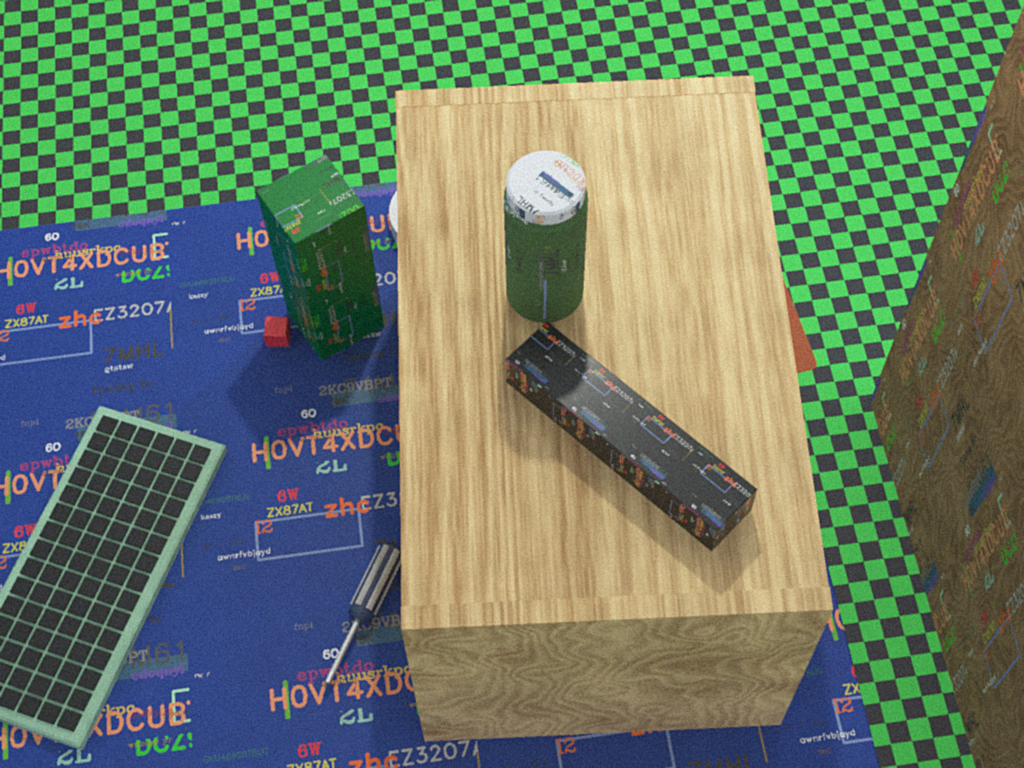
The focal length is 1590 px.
Please determine how far apart the cube located at (x=277, y=331) and the box located at (x=630, y=435) are. (Unit: m) No need to be exact. Reply in plain English.
About 0.5 metres, straight-line.

Next: depth of the cube located at (x=277, y=331) minus depth of the jar located at (x=545, y=236). (Unit: m) No need to be exact. Reply in plain English.
Around 0.4 metres, I think.

What's the distance to point (x=359, y=175) from the camera position? (Unit: m) No need to be exact. Reply in plain English.
2.5 metres from the camera.

How far is the box located at (x=630, y=435) from me, looking through this camera? (Unit: m) No need to be exact. Reply in plain English.
The camera is 1.1 metres from the box located at (x=630, y=435).

What is the depth value of point (x=14, y=664)? (Unit: m) No need to be exact. Reply in plain English.
Around 1.4 metres.

Give an estimate of the distance between the jar located at (x=545, y=236) and point (x=359, y=175). (Unit: m) No need to be exact. Reply in plain English.
Just about 1.4 metres.

Distance of point (x=992, y=142) from the lens? (Unit: m) No need to be exact. Reply in plain English.
1.7 metres from the camera.

Would point (x=351, y=700) be farther from the viewpoint than point (x=575, y=20)? Return a boolean.
false

